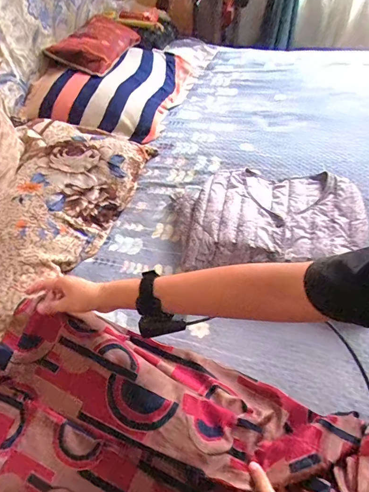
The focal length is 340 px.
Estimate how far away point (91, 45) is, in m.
1.203
